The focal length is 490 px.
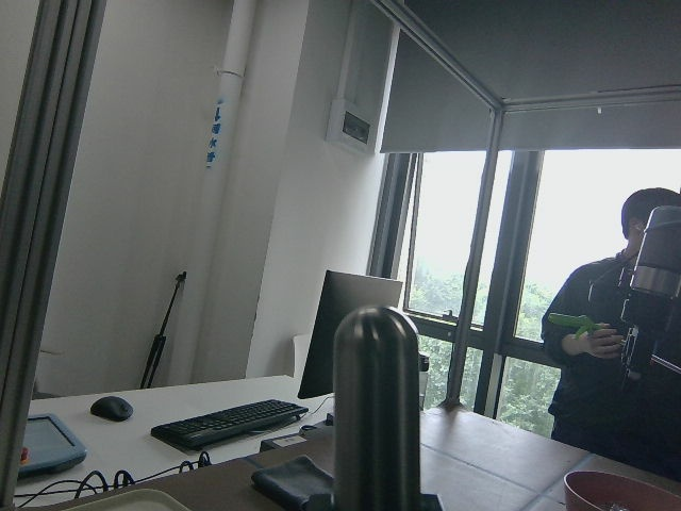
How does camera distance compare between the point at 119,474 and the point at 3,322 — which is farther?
the point at 119,474

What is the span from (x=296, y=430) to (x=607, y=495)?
772mm

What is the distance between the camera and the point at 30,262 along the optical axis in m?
0.556

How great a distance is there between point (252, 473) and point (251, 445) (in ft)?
1.393

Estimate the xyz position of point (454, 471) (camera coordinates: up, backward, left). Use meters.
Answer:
(-0.419, -0.975, -0.224)

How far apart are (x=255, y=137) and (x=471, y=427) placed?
1.937 m

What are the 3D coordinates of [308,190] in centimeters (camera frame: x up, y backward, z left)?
(38.2, -276.6, 18.4)

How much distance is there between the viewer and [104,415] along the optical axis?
1225 millimetres

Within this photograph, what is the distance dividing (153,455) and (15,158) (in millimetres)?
730

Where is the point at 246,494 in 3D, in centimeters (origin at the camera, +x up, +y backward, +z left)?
(-35.6, -74.5, 14.3)

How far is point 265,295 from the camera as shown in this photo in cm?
260.7

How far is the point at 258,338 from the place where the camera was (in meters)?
2.604

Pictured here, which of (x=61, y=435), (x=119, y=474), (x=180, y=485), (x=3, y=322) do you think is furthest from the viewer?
(x=61, y=435)

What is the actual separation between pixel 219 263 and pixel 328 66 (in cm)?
125.3

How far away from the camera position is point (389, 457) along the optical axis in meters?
0.116

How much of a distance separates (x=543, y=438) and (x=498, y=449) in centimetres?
22.6

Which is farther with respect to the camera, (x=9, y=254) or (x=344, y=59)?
(x=344, y=59)

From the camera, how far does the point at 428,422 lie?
1.278 meters

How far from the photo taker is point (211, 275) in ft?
9.098

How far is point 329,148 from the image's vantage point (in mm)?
2861

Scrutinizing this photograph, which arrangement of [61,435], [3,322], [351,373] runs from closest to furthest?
1. [351,373]
2. [3,322]
3. [61,435]

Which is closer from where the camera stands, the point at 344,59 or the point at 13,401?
the point at 13,401

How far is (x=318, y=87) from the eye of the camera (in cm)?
272.4
